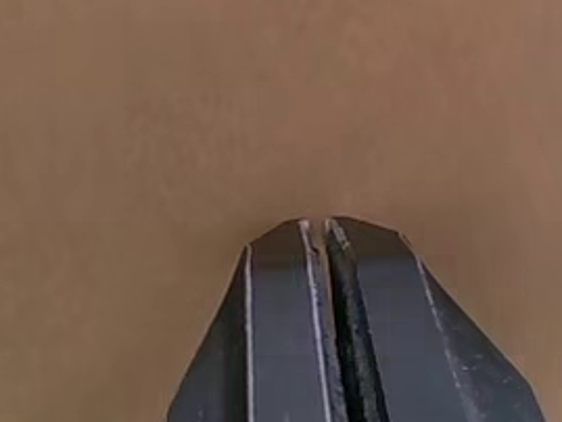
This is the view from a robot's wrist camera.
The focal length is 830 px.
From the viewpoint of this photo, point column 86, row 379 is 105 millimetres away.
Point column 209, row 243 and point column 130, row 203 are 11 millimetres apart.
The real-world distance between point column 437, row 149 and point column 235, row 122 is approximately 27 millimetres.
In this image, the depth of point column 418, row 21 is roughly 98 millimetres.
